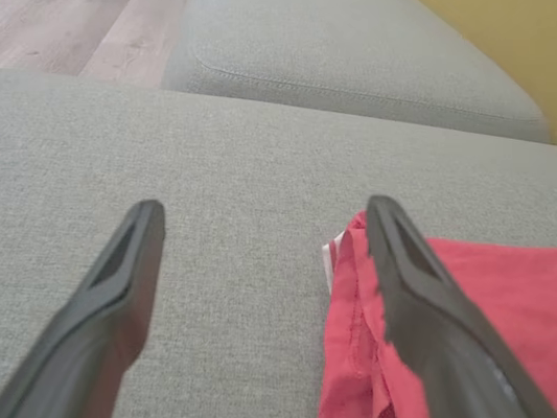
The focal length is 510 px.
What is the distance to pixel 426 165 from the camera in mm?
425

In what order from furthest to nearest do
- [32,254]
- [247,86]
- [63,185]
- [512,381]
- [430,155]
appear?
1. [247,86]
2. [430,155]
3. [63,185]
4. [32,254]
5. [512,381]

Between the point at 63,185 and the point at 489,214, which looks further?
the point at 489,214

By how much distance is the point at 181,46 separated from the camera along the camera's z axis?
731 millimetres

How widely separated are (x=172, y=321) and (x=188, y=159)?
0.479 ft

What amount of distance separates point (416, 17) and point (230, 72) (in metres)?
0.51

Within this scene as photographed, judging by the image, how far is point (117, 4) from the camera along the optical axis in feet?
6.06

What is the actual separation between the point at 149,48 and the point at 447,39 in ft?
3.17

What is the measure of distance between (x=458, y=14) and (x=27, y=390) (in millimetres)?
1251

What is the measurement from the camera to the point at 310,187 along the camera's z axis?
0.36 m

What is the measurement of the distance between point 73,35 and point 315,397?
157.0cm

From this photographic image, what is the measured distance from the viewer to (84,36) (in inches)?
60.00

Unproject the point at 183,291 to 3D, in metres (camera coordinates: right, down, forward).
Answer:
(-0.050, 0.042, 0.269)

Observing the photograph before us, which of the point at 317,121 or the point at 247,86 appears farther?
the point at 247,86

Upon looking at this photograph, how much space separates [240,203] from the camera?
33.4 cm

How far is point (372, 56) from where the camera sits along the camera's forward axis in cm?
72.3

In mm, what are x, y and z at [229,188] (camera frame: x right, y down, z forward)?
(-33, -14, 346)

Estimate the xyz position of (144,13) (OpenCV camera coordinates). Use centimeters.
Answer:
(-49.6, -72.8, 182.7)

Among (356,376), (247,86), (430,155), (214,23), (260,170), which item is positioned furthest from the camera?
(214,23)

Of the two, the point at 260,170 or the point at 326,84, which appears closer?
the point at 260,170

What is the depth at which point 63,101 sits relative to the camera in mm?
421

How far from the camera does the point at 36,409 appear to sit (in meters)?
0.06

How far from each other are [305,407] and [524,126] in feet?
2.09
